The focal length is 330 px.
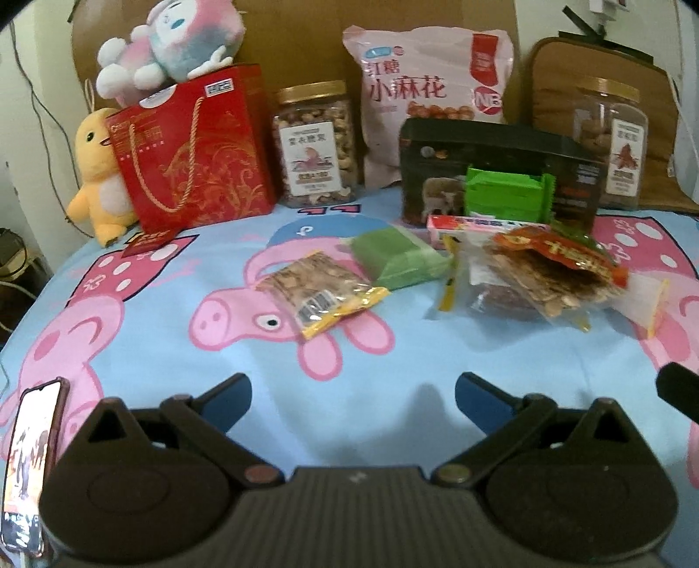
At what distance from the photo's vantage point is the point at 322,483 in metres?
0.056

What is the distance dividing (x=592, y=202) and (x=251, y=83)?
39.4cm

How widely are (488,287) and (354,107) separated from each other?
13.02 inches

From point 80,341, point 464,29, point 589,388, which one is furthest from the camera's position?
point 464,29

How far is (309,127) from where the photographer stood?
0.324 m

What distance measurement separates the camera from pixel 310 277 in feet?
0.752

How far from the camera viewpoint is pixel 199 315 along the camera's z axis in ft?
0.775

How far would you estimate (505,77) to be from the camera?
0.333 m

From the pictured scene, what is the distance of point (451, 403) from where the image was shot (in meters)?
0.159

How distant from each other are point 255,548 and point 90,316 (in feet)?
1.126

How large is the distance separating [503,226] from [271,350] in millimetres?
204

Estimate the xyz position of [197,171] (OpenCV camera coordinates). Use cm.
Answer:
(-19.6, -15.7, 34.1)

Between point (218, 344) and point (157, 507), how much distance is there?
179mm

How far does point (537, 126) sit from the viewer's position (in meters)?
0.393

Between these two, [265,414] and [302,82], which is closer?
[265,414]

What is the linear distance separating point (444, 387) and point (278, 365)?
9.8 centimetres

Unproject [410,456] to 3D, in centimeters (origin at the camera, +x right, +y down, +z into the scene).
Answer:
(2.5, 7.4, 14.0)

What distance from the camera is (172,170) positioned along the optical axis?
0.334 m

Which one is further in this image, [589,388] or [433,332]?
[433,332]

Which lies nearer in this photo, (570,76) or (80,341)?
(80,341)

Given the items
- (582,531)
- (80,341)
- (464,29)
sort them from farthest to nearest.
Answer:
(464,29) → (80,341) → (582,531)

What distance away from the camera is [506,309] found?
0.205 m

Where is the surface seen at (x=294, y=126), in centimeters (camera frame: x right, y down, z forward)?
(-7.1, -19.6, 32.5)
